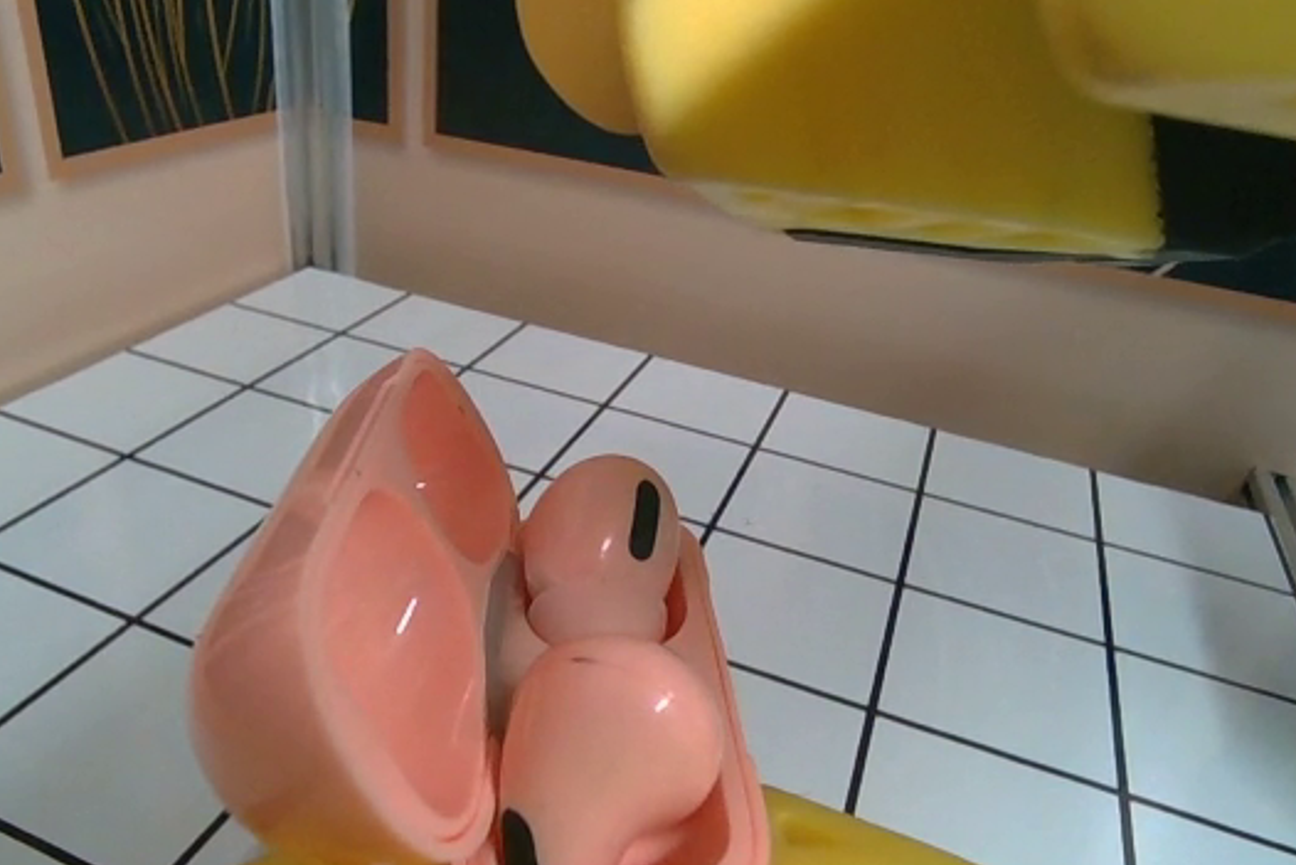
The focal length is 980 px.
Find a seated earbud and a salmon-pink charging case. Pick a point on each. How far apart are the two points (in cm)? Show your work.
Seated earbud: at (614, 743), depth ≈ 6.4 cm
Salmon-pink charging case: at (346, 747), depth ≈ 5.2 cm
Offset in the image plane ≈ 1.5 cm
Depth offset = 6.4 - 5.2 = 1.2 cm
Distance = √(offset in the image plane² + depth offset²) = √(1.5² + 1.2²) = 1.9 cm
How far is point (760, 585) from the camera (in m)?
0.480
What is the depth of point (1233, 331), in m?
0.614
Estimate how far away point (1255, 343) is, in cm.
61.2
